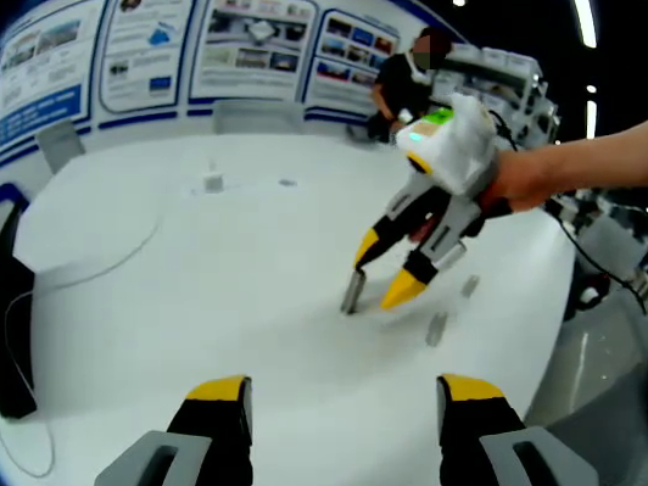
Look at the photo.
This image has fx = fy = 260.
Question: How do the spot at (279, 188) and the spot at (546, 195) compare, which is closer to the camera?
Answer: the spot at (546, 195)

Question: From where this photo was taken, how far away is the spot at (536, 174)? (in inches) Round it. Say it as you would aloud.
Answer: seven inches

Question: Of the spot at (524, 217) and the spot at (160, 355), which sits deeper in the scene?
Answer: the spot at (524, 217)

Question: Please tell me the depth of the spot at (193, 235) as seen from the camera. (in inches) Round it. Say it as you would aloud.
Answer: fourteen inches

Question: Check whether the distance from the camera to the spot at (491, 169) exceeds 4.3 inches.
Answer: yes

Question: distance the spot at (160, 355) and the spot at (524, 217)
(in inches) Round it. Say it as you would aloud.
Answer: forty-nine inches

